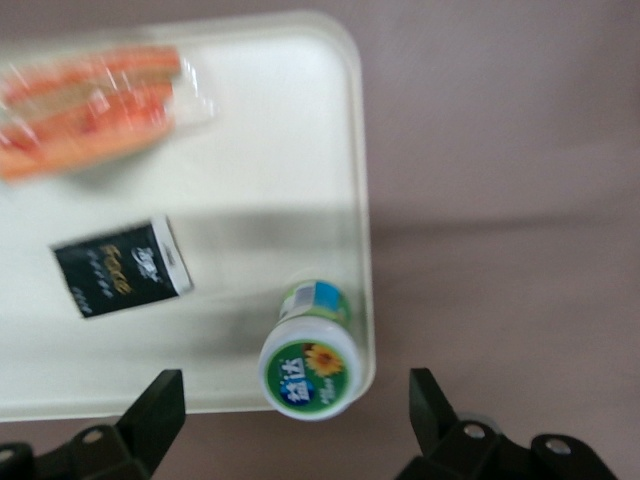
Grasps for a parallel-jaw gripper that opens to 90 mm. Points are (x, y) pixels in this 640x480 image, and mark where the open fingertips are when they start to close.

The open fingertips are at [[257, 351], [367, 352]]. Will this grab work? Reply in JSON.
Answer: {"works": true}

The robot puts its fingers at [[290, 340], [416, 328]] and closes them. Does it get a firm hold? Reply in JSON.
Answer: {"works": false, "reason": "finger_hits_object"}

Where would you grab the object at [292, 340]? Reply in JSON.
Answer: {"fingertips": [[249, 339], [374, 353]]}

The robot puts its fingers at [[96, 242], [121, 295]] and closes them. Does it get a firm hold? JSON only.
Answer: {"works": false, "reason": "too_narrow"}

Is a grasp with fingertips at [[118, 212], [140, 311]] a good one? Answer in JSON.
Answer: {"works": true}

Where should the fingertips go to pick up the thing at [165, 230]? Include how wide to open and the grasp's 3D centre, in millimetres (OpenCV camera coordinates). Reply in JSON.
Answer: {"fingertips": [[112, 212], [150, 312]], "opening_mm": 75, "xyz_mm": [-134, 16, 267]}

